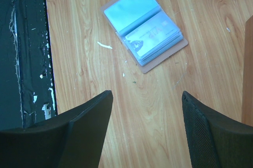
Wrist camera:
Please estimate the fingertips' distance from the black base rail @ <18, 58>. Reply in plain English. About 327mm from the black base rail @ <18, 58>.
